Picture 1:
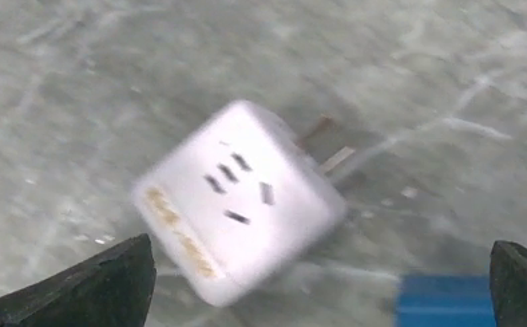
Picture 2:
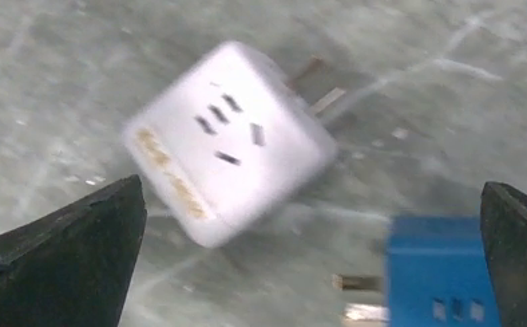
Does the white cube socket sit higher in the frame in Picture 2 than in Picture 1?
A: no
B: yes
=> B
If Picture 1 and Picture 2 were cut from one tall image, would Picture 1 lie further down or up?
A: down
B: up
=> B
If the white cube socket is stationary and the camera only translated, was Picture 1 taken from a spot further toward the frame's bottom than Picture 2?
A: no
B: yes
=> A
